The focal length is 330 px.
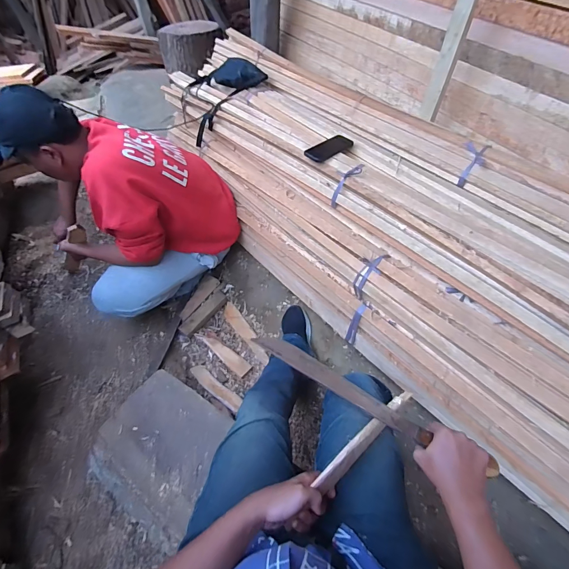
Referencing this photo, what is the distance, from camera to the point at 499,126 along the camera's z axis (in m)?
1.021

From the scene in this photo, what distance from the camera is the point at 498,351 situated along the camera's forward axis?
754 millimetres

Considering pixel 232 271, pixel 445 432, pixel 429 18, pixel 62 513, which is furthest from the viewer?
pixel 232 271

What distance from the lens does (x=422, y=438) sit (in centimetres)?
51.8

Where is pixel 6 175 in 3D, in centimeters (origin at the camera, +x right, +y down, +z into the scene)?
(-139.2, -54.8, 166.3)

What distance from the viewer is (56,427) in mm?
1088

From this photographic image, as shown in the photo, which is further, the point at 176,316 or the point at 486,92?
the point at 176,316

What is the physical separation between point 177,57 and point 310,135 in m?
1.157

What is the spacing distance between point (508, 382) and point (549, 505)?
0.266 metres

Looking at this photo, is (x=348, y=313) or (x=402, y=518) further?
(x=348, y=313)

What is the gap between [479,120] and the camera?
105.5 centimetres

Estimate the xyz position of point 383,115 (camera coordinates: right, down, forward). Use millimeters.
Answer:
(338, -579, 1136)

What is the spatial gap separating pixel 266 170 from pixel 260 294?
0.494 meters

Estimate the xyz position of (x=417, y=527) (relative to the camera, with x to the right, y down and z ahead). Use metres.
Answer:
(0.351, 0.640, 0.876)

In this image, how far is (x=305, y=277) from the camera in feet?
3.721

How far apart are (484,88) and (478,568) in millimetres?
1178

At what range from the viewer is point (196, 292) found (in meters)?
1.420

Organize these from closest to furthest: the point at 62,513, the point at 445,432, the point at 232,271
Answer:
the point at 445,432 < the point at 62,513 < the point at 232,271

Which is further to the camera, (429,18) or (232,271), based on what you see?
(232,271)

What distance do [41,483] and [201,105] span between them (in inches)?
60.25

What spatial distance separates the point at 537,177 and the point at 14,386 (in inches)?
70.92

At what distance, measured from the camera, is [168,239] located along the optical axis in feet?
3.805

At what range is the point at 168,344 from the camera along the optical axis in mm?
1246
